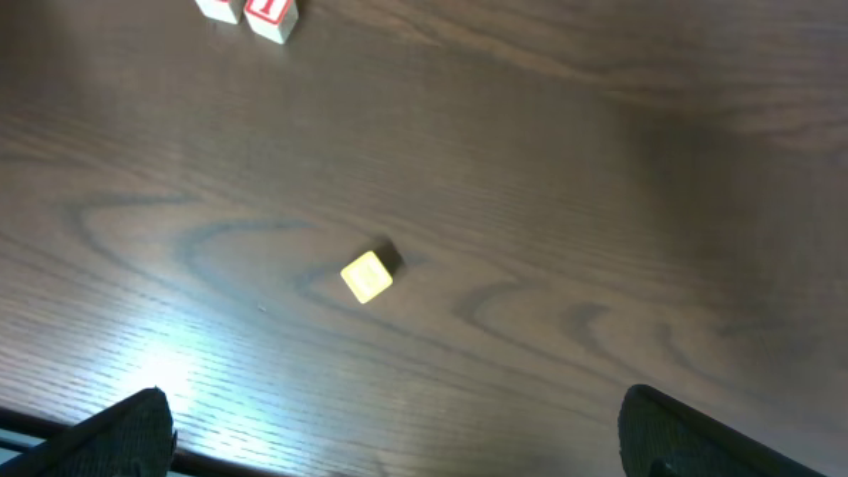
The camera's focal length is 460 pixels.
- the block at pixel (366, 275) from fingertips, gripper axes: 1.9 cm to the left, 9.0 cm down and 24.2 cm forward
